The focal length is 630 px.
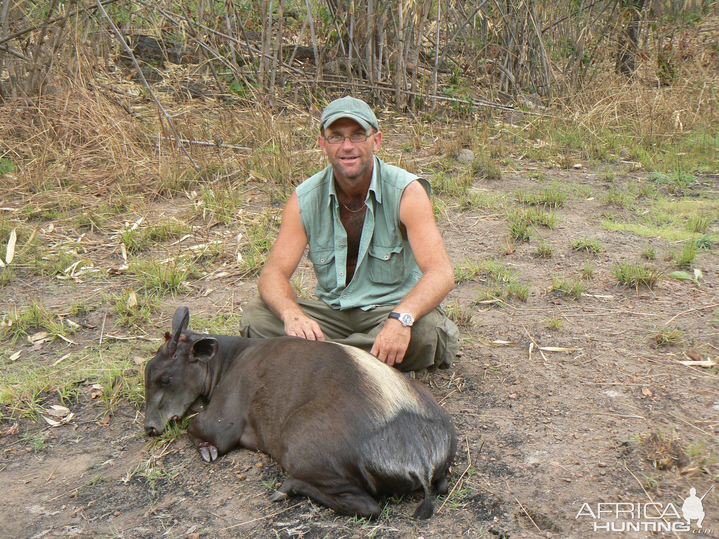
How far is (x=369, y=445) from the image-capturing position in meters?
2.72

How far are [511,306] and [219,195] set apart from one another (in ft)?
10.8

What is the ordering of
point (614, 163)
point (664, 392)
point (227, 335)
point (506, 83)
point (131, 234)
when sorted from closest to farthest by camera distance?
point (664, 392)
point (227, 335)
point (131, 234)
point (614, 163)
point (506, 83)

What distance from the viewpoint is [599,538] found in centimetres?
250

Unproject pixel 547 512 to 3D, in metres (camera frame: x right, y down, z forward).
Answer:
(0.79, 1.02, 2.68)

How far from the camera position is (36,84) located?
23.9 ft

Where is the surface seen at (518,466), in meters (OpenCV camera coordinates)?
(0.76, 0.93, 3.02)

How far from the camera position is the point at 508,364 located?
3.99 meters

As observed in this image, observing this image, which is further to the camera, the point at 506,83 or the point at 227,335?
the point at 506,83

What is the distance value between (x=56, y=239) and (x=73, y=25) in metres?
2.75

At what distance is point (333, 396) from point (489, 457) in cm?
85

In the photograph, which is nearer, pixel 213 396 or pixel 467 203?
pixel 213 396

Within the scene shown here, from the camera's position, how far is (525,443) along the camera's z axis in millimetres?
3195

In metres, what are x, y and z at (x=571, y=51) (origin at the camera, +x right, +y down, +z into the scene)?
(3.20, -3.29, 9.59)

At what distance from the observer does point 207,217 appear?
6371mm

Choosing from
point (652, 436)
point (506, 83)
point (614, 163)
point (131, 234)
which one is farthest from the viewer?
point (506, 83)

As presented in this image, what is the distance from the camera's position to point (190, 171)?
6.94 meters

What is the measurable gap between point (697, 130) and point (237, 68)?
5.74 metres

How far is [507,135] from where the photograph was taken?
8406mm

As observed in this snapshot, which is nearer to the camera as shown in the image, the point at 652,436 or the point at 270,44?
the point at 652,436

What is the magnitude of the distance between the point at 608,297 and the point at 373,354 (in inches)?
88.3

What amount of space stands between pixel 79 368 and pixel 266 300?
4.55ft

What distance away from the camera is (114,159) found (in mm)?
6922
